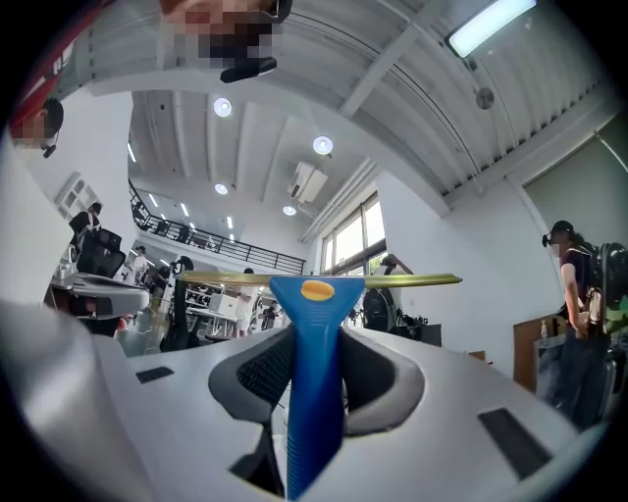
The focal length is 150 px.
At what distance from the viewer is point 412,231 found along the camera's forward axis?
247.4 cm

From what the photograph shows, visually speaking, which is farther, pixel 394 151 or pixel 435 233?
pixel 435 233

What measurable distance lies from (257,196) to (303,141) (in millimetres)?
3685

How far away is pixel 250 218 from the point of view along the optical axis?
21.956ft

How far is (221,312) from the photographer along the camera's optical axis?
5.632ft

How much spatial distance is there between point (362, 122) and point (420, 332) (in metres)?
2.209

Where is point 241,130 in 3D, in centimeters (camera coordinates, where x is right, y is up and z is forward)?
(-258.4, 421.9, 394.3)

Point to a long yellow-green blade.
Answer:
(412,280)

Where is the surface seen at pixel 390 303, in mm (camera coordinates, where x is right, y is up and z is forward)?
(648, -447, 1206)

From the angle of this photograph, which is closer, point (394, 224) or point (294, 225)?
point (394, 224)

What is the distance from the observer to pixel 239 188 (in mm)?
6399

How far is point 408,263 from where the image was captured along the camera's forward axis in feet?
7.879

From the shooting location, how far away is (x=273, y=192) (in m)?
6.445

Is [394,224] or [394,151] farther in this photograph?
[394,224]

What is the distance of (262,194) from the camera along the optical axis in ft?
22.098

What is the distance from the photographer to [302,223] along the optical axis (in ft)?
25.348

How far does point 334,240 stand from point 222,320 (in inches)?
192.62

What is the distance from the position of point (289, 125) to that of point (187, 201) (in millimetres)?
5686
